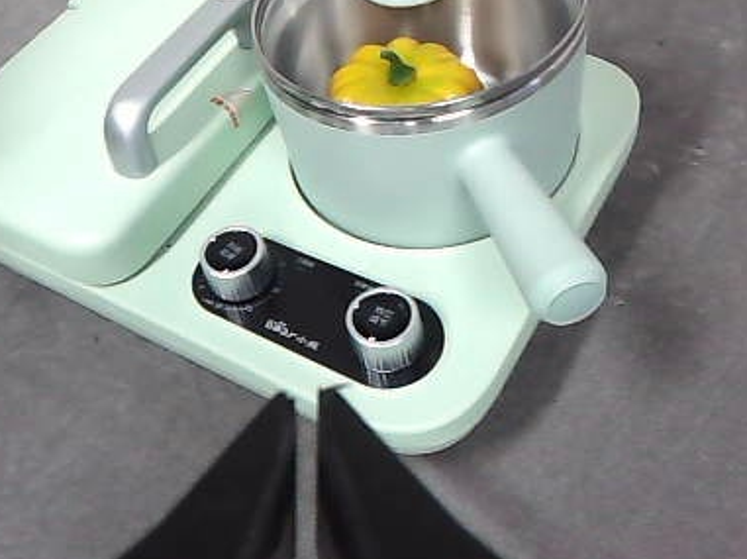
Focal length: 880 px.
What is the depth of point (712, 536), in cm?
37.4
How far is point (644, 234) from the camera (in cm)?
47.9
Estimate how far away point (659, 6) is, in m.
0.597
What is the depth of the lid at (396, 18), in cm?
39.9
